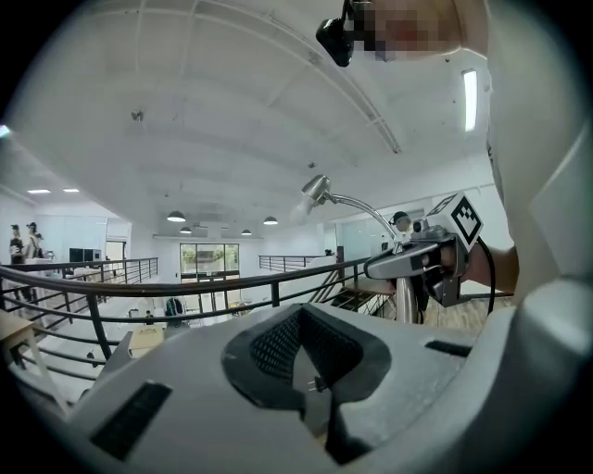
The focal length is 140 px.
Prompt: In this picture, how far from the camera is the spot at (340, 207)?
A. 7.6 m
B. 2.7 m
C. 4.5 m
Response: C. 4.5 m

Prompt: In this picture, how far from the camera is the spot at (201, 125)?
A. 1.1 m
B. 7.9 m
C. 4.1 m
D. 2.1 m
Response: D. 2.1 m

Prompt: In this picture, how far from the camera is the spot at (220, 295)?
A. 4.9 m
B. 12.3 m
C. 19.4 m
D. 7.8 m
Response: D. 7.8 m

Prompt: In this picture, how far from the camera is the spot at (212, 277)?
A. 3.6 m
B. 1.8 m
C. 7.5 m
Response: C. 7.5 m

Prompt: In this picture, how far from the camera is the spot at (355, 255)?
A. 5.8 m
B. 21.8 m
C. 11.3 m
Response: A. 5.8 m

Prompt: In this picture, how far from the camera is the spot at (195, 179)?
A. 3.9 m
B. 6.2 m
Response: A. 3.9 m

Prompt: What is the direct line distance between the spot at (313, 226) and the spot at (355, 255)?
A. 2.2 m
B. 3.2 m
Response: A. 2.2 m

